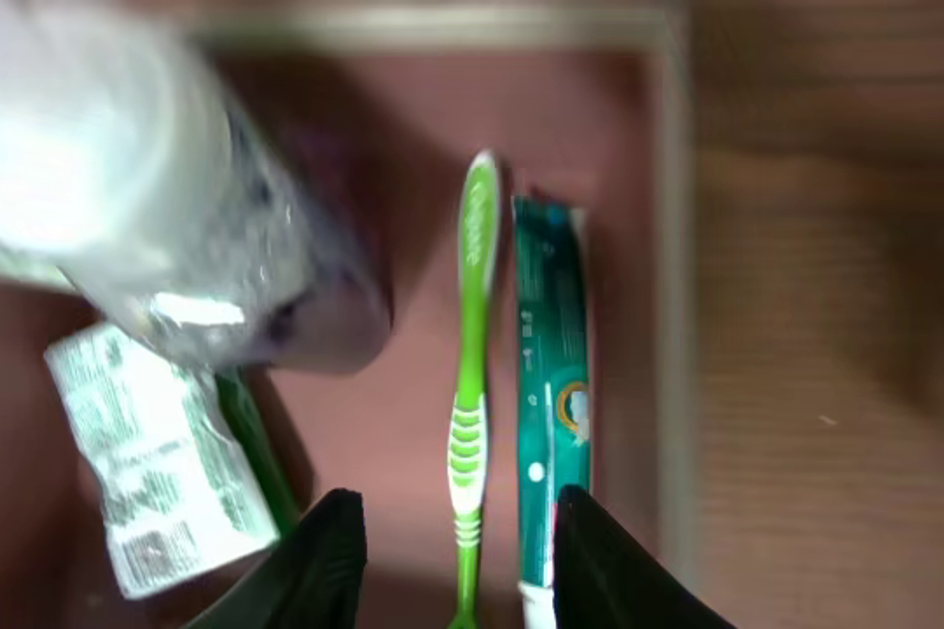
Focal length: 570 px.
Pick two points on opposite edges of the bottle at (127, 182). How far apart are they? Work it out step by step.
Real span ~ 4.3 cm
Endpoints: (64, 273), (207, 69)
Apparent span = sqrt((207 - 64)**2 + (273 - 69)**2) = 249 px
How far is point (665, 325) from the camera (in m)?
0.20
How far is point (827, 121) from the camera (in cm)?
19.7
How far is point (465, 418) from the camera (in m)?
0.19
